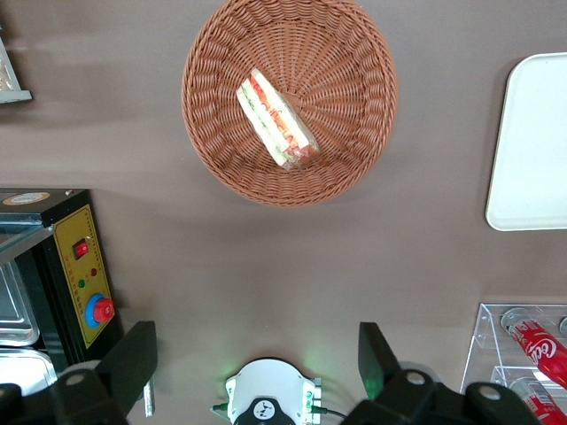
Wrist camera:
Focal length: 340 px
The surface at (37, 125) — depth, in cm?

55.0 centimeters

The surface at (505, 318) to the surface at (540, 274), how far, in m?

0.098 meters

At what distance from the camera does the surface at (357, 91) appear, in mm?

492 millimeters

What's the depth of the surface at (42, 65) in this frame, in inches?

20.3 inches

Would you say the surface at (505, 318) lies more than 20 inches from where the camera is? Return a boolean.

true

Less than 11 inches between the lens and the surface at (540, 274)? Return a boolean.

false

